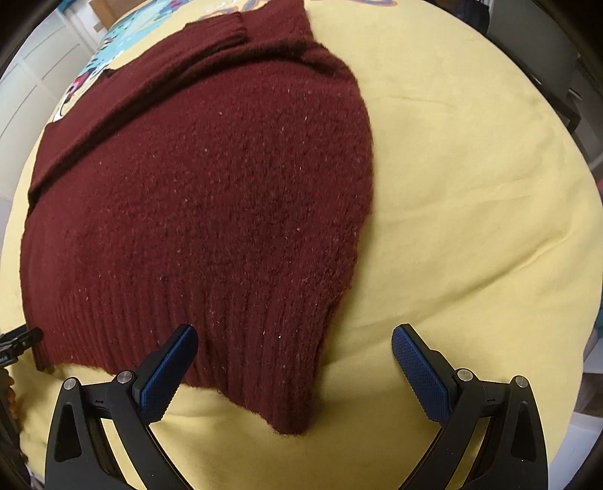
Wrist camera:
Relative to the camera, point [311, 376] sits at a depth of 10 centimeters.
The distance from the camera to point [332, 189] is 11 centimeters.
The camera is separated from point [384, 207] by 11 centimeters.
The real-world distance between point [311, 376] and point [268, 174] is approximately 10 centimeters.
